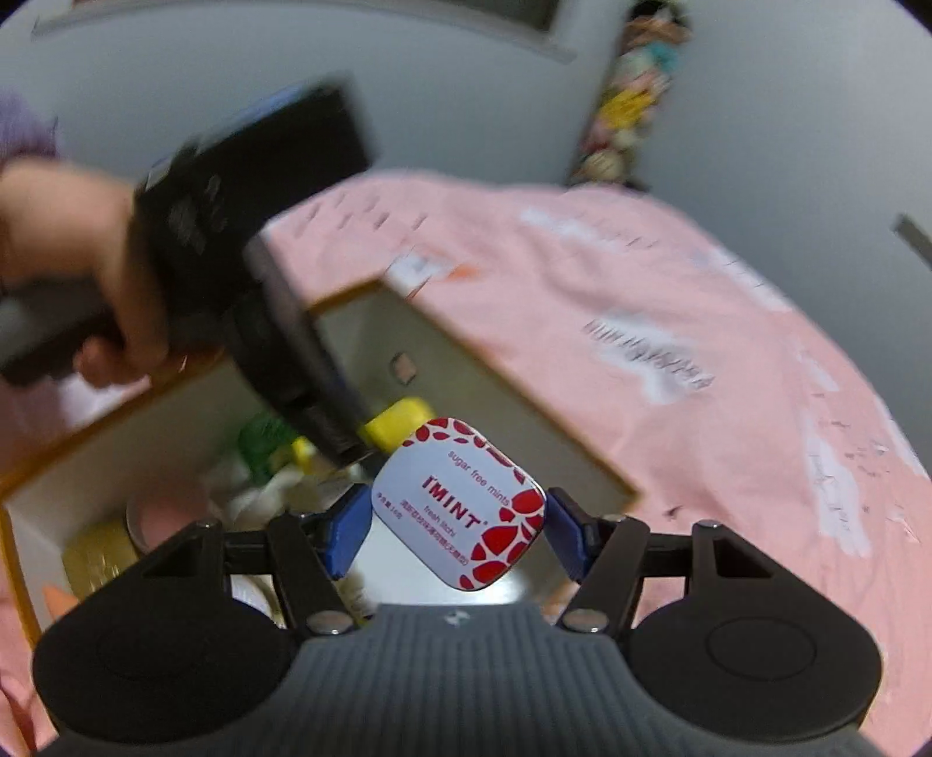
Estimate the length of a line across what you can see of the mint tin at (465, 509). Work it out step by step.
True size ≈ 5.2 cm
Edge pixels: (398, 448), (519, 559)
Apparent size = sqrt((519 - 398)^2 + (559 - 448)^2) = 164 px
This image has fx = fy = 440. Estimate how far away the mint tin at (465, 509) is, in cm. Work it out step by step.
Depth = focal length * true size / apparent size = 440 * 5.2 / 164 = 14.0 cm
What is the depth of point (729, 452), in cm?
39.5
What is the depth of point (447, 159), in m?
1.50
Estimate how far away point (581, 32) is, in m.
1.30
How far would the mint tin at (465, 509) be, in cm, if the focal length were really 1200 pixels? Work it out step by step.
Depth = focal length * true size / apparent size = 1200 * 5.2 / 164 = 38.0 cm
